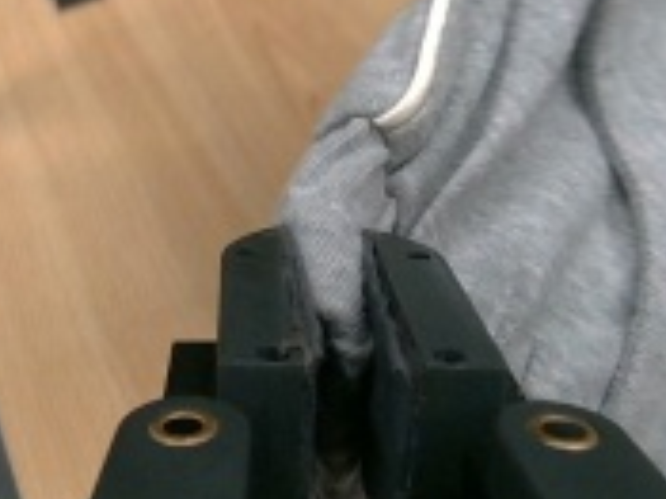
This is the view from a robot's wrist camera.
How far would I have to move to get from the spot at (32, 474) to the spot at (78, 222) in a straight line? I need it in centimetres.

9 cm

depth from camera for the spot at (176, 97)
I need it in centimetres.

31 cm

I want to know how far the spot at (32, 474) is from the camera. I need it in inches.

8 in

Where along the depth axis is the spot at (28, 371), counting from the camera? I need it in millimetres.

231 mm

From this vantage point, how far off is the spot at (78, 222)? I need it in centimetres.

27 cm

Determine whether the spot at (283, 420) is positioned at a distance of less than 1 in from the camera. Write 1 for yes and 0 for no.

0

